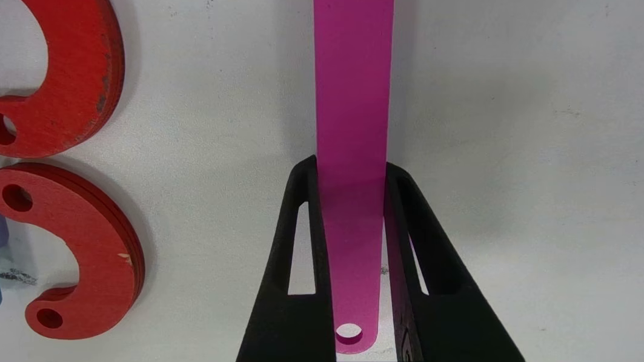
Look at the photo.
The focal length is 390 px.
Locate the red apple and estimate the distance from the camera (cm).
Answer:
This image doesn't seem to have a red apple in it.
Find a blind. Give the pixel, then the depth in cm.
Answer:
The camera can't see the blind from here.
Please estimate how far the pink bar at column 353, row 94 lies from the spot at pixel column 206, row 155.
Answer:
About 5.4 cm, straight-line.
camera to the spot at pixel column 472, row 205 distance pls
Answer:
12.9 cm or so.
